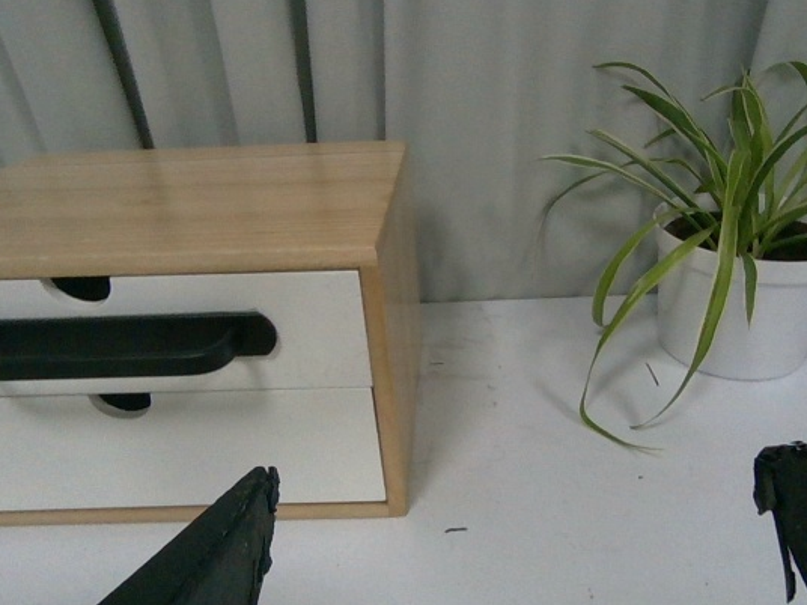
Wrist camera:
(1) If the gripper's shell got scuffed by the handle, which side, left or right in the camera's view, would the scuff most likely be on?
Solution: Left
(2) Seen from the camera, to align the gripper with the handle, should I move the handle left or right?
Solution: Right
(3) Drag the drawer at x=42, y=452 horizontally toward the nearest side edge of the frame. Which of its sides is at the front, right or left?
Solution: Left
